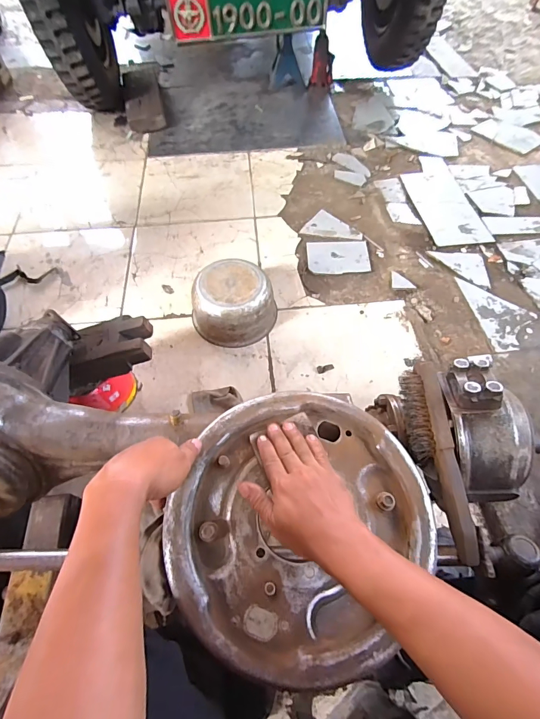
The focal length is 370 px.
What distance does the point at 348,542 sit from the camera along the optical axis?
0.34 m

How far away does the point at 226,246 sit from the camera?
1162 millimetres

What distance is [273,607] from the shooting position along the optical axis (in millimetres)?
386

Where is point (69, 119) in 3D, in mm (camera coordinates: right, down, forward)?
(-850, -1017, 1557)

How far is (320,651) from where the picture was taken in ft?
1.20

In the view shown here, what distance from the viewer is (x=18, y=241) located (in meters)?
1.17

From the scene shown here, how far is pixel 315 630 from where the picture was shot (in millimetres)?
380

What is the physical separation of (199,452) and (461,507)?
0.31 meters

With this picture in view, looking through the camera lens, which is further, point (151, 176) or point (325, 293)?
point (151, 176)

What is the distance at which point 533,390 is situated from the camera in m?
0.89

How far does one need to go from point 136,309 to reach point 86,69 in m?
0.98

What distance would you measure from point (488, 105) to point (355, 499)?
1.90 m

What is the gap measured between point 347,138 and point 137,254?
3.067ft

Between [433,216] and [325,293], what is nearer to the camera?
[325,293]

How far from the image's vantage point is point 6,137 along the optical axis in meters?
1.50

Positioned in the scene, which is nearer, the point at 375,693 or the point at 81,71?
the point at 375,693

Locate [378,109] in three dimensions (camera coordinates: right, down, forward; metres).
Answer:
(0.462, -1.063, 1.561)

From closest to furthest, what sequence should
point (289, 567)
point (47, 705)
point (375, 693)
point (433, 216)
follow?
point (47, 705)
point (289, 567)
point (375, 693)
point (433, 216)

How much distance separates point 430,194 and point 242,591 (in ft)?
4.38

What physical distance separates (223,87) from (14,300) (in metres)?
1.33

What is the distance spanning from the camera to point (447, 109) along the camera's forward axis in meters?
1.58

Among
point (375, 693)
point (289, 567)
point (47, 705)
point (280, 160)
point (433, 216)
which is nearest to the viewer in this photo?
point (47, 705)

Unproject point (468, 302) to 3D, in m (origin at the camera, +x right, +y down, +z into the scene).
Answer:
(0.553, -0.159, 1.024)
